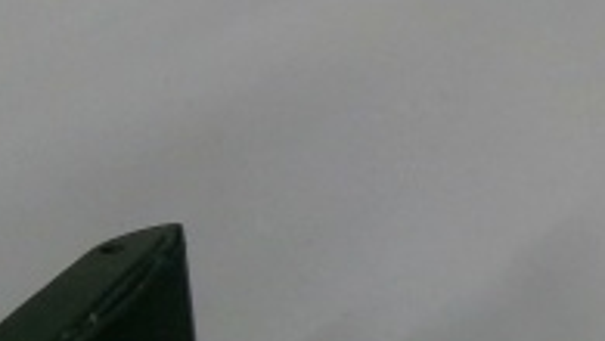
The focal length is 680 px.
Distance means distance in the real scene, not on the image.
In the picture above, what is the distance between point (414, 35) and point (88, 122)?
85 millimetres

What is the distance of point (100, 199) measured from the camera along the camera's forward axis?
15.7cm

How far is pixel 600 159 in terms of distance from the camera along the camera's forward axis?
0.511ft

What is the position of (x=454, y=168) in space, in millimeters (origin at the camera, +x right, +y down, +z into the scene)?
(36, 0, 157)

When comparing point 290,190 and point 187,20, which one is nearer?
point 290,190

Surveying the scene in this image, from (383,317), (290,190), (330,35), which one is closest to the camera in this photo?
(383,317)

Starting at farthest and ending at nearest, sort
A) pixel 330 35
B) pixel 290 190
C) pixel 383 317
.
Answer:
pixel 330 35 → pixel 290 190 → pixel 383 317

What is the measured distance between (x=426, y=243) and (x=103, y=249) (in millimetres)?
76

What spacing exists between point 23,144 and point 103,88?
23 millimetres

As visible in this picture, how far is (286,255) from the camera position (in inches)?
5.73

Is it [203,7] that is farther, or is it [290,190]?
[203,7]

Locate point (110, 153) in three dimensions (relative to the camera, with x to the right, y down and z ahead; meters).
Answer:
(-0.043, -0.004, 0.165)

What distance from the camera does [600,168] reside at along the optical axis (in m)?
0.154

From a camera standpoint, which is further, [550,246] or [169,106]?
[169,106]

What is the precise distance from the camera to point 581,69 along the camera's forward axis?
17.4 cm

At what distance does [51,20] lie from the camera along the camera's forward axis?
19.2cm

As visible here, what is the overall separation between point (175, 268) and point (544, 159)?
100 mm

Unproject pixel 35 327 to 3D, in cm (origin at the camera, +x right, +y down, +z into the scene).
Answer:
(-2.7, 1.6, 7.2)

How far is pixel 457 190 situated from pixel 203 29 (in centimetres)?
8.2

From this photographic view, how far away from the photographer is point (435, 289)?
0.453 feet

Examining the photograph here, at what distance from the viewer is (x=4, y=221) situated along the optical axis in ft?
0.509

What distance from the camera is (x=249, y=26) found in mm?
188

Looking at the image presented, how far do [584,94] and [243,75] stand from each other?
8.8 cm
